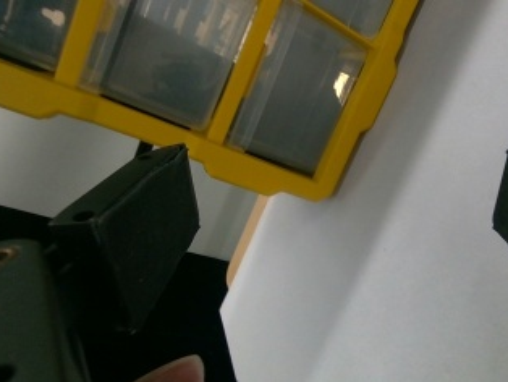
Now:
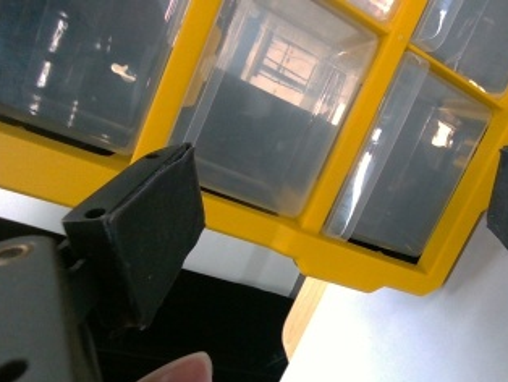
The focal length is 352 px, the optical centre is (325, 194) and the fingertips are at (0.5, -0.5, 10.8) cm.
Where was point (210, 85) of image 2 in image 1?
[119, 14]
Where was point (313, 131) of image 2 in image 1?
[210, 59]
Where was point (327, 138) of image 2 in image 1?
[223, 65]
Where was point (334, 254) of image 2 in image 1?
[236, 162]
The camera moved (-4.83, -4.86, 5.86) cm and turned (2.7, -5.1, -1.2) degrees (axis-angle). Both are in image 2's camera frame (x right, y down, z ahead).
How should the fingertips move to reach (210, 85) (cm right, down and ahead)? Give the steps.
Match in image 1: (119, 14)
Lens distortion: small
With the camera's turn undone = (119, 14) rotated by (-2.7, 5.1, 1.2) degrees = (166, 38)
Shift in y = 38 - 85 = -47 px
Pixels from centre = 38 - 194 = -156 px
Depth = (focal length × move down - pixels from centre × move ahead) / shift = (352 × (-4.86) - (-156) × 5.86) / (-47) = (-1710.72 - (-914.16)) / (-47) = -796.56 / (-47) = 16.9 cm
Right of the camera = (x - centre x) × depth / focal length = (210 - 325) × 16.9 / 352 = -5.5 cm
Down from the camera = (y - centre y) × depth / focal length = (85 - 194) × 16.9 / 352 = -5.2 cm
From the fingertips = (right, down, depth) - fingertips = (-5.5, -5.2, 16.9) - (0.5, -0.5, 10.8) = (-6.0, -4.7, 6.1) cm
Would closing now pinch that exact spot? no
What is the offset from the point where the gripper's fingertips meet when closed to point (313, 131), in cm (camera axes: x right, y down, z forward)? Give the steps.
Match in image 1: (210, 59)
Lens distortion: small
With the camera's turn undone = (210, 59) rotated by (-2.7, 5.1, 1.2) degrees = (248, 79)
Shift in x = 248 - 313 = -65 px
Pixels from centre = 248 - 325 = -77 px
Depth = (focal length × move right - pixels from centre × move ahead) / shift = (352 × (-4.83) - (-77) × 5.86) / (-65) = (-1700.16 - (-451.22)) / (-65) = -1248.94 / (-65) = 19.2 cm
Right of the camera = (x - centre x) × depth / focal length = (313 - 325) × 19.2 / 352 = -0.7 cm
Down from the camera = (y - centre y) × depth / focal length = (131 - 194) × 19.2 / 352 = -3.4 cm
From the fingertips = (right, down, depth) - fingertips = (-0.7, -3.4, 19.2) - (0.5, -0.5, 10.8) = (-1.2, -2.9, 8.4) cm
Would closing now pinch that exact spot? no
